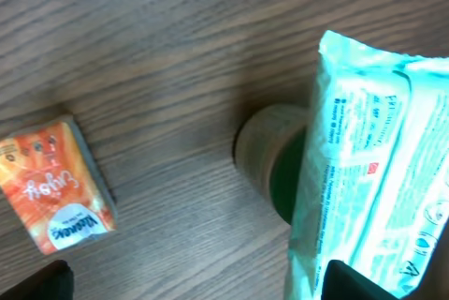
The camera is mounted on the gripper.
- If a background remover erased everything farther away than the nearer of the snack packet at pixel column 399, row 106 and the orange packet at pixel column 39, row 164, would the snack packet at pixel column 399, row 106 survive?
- yes
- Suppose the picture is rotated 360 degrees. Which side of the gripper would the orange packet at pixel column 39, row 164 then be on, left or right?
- left
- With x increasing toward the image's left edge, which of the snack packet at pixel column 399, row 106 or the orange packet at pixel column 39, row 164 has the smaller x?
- the snack packet
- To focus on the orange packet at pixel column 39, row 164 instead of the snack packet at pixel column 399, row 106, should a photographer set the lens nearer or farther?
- farther
